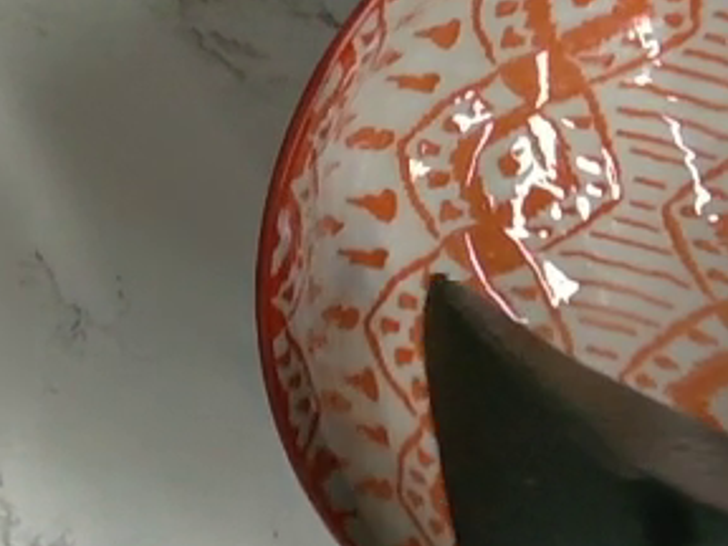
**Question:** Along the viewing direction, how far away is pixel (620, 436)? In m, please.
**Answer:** Estimated at 0.093 m.

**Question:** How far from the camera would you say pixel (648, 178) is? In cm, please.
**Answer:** Its depth is about 17.7 cm.

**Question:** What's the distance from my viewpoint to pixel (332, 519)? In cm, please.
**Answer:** I'd say 13.1 cm.

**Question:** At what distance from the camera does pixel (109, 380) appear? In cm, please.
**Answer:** I'd say 17.9 cm.

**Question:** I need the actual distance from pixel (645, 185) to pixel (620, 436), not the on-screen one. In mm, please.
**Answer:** Estimated: 92 mm.

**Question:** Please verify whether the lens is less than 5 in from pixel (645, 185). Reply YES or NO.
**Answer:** NO

